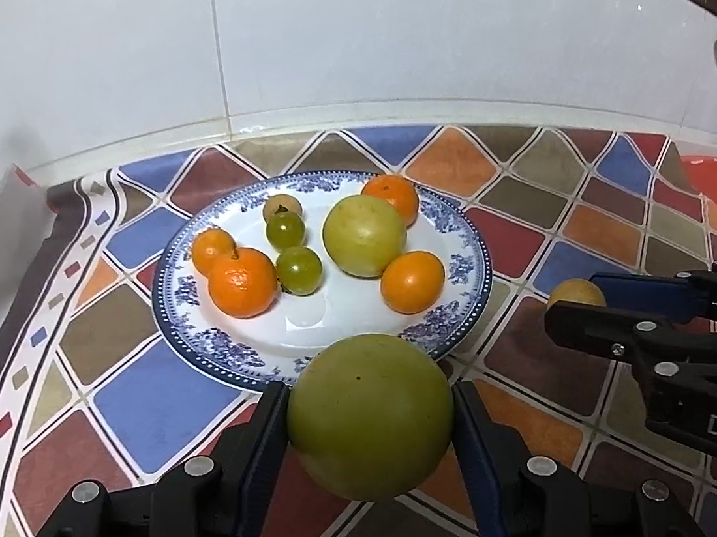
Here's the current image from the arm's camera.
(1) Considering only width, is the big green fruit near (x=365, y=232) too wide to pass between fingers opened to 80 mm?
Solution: Nope.
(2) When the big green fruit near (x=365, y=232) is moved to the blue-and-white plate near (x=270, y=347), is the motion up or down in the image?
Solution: Down.
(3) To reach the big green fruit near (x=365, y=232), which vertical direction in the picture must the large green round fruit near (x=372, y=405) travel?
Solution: Up.
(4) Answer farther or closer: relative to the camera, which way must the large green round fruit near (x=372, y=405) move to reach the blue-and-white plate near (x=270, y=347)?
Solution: Farther.
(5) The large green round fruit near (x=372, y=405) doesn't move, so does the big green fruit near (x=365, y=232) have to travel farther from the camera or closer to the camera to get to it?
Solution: Closer.
